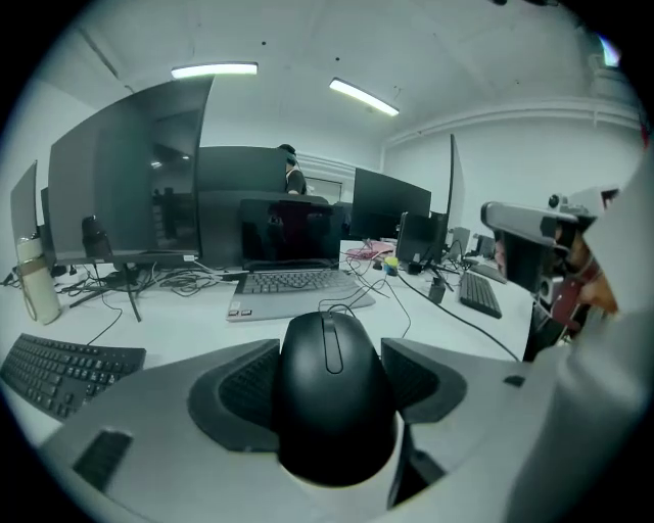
Question: Is pixel (338, 144) in front of the mouse seen at (332, 392), as seen from the camera? (yes/no)
Answer: No.

Question: Tell me the distance between the camera and pixel (313, 393). A rough figure will do. Don't use digits.
Answer: Eight centimetres.

Question: Who's farther from the camera here, pixel (216, 348) or pixel (246, 224)?
Answer: Pixel (246, 224).

Question: Which is at less depth: pixel (286, 226) or pixel (356, 212)?
Answer: Pixel (286, 226).

Question: If I'm looking through this camera, how far away is pixel (359, 380)? A rough figure will do. Don't use digits.
Answer: Nine centimetres.

Question: What's the spatial distance between the mouse seen at (332, 392) and pixel (246, 224)? A rough figure will do. Don't use digits.
Answer: Forty-five centimetres.

Question: Please estimate how far pixel (356, 212) lies from pixel (313, 393). A rough figure will do. Don't use digits.
Answer: Eighty-one centimetres.

